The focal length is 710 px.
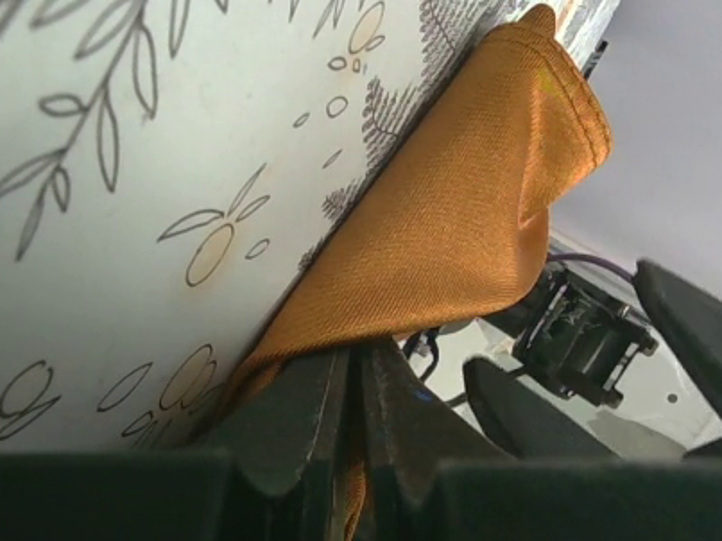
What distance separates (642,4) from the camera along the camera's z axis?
62.9 cm

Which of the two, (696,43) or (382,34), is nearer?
(382,34)

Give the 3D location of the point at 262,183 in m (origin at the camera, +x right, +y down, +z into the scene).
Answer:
(-0.012, -0.010, 0.084)

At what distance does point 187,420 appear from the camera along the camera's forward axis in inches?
4.30

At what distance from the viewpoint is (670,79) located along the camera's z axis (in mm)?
670

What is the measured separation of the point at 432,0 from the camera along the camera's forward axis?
105 millimetres

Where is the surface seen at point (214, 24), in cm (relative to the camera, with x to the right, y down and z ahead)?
(-1.2, -2.0, 5.5)

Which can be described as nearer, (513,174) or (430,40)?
(430,40)

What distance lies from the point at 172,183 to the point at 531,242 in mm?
106

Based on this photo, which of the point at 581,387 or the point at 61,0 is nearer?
the point at 61,0

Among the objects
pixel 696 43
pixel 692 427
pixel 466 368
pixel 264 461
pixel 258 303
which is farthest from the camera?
pixel 696 43

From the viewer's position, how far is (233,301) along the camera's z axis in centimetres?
9.8

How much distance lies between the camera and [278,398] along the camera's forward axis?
0.319ft

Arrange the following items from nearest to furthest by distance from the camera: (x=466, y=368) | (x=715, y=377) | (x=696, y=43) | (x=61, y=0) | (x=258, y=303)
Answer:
(x=61, y=0) → (x=258, y=303) → (x=715, y=377) → (x=466, y=368) → (x=696, y=43)

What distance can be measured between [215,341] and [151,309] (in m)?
0.03

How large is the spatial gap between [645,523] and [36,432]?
5.6 centimetres

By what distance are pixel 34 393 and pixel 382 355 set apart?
0.06 metres

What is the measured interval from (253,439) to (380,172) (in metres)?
0.07

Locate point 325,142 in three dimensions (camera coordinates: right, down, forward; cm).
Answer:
(-0.5, -1.8, 9.6)

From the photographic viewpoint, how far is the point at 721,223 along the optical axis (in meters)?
0.76

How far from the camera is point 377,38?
0.299 ft

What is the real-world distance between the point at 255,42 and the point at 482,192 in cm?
8.3

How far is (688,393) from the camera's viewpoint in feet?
1.61
